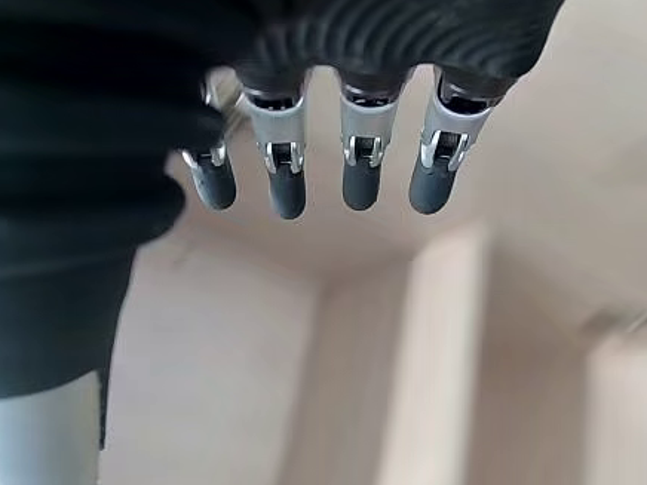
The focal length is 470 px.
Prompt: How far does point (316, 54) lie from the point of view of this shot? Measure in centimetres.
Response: 8.2 cm

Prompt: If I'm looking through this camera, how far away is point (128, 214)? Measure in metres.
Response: 0.062 m

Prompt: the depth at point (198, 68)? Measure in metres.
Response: 0.064 m

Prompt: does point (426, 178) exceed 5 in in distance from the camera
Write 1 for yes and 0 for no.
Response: 1

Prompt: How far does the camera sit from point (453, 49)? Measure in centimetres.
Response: 8.6 cm

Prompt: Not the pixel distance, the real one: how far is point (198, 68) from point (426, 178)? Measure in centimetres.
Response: 13.8 cm

